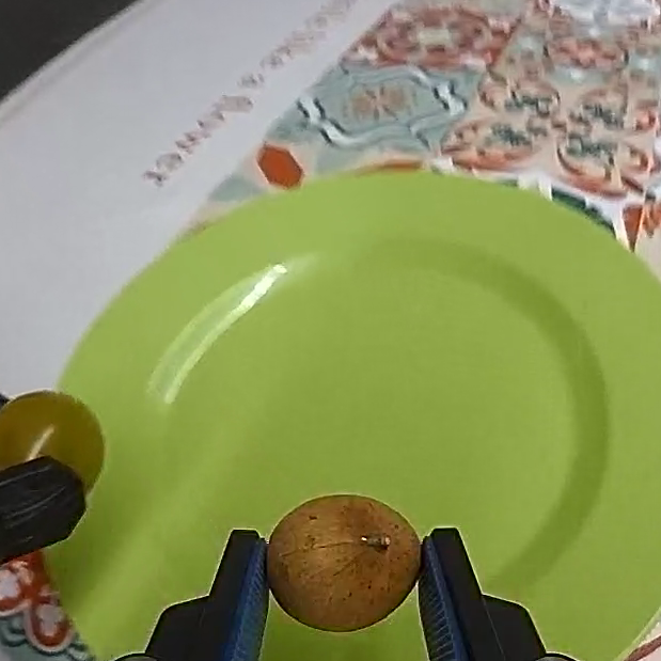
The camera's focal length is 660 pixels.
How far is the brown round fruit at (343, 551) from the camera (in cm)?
12.1
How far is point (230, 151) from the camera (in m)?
0.342
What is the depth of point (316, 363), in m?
0.232
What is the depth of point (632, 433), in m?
0.181
